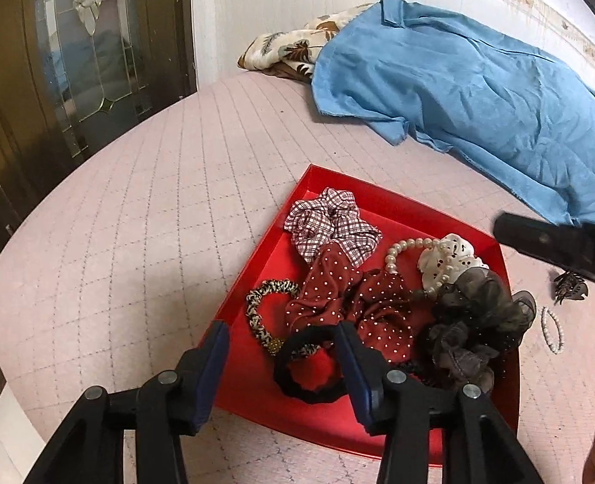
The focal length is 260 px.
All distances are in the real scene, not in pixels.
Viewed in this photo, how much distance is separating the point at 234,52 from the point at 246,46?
7.4 cm

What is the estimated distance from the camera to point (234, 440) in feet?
0.414

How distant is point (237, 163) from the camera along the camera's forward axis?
12.94 inches

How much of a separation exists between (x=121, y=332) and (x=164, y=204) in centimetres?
15.3

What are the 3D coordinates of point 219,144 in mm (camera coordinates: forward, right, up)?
(363, -115, 147)

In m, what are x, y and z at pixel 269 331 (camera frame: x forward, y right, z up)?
(0.175, -0.019, -0.062)

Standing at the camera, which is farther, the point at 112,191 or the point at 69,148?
the point at 69,148

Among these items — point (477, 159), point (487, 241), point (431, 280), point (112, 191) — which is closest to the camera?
point (431, 280)

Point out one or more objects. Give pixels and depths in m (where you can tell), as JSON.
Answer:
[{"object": "checked scrunchie", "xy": [328, 228], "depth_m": 0.215}, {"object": "red dotted scrunchie", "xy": [350, 305], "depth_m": 0.171}, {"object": "blue cloth", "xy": [478, 91], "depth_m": 0.379}, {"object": "grey sheer scrunchie", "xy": [478, 322], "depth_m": 0.148}, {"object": "black hair tie", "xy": [311, 396]}, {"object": "red tray", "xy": [423, 215], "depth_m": 0.260}]

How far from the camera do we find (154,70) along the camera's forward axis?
2.261 ft

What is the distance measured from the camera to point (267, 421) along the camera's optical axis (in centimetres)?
13.5

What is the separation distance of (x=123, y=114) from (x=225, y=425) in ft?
3.049

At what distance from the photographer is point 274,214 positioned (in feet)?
0.875

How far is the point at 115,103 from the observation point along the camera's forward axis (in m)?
0.612

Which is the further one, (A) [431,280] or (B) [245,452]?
(A) [431,280]

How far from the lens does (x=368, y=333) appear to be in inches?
6.25

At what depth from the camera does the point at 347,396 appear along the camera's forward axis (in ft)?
0.497

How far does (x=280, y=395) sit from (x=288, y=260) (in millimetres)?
111
